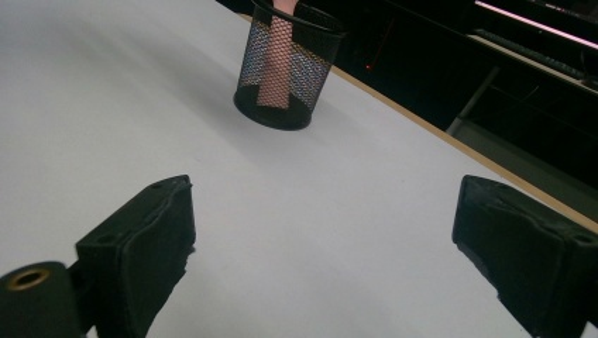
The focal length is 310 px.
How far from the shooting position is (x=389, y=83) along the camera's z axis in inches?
69.48

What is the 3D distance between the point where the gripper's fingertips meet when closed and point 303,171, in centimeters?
14.1

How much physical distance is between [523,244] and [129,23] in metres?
0.45

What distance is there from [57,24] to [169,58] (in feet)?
0.36

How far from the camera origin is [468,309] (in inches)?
7.59

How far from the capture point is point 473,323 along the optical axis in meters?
0.18

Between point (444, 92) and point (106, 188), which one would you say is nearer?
point (106, 188)

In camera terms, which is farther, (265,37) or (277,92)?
(277,92)

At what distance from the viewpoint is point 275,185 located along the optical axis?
22.8cm

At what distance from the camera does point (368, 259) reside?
7.84 inches

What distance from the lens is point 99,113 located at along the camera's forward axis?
0.23 meters

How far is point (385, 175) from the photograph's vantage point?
0.956ft

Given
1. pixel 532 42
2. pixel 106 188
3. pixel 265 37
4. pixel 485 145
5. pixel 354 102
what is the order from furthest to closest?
1. pixel 485 145
2. pixel 532 42
3. pixel 354 102
4. pixel 265 37
5. pixel 106 188

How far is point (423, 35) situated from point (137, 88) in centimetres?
169.0

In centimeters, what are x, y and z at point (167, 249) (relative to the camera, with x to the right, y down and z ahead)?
(-3.1, 1.9, 7.2)

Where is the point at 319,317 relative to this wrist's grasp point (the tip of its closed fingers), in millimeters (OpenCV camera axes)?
(2, 68, 45)

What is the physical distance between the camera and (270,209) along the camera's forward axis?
0.21 metres

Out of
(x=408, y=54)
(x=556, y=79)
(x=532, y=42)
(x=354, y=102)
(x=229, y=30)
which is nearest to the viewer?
(x=354, y=102)

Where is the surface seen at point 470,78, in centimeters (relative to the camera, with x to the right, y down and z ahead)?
(83.0, -44.2, 146.1)

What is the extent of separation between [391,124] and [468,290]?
0.24 m

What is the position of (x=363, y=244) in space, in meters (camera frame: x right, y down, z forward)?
(0.045, 0.051, 0.208)

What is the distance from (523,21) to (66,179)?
167.6 centimetres

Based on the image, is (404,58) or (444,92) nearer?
(444,92)

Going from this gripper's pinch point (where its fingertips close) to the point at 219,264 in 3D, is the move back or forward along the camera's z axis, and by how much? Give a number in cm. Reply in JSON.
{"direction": "forward", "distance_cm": 5.1}

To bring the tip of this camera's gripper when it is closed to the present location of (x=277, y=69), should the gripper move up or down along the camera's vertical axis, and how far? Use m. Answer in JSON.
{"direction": "up", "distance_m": 0.094}

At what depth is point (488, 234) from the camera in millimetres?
83

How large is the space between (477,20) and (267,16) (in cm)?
151.6
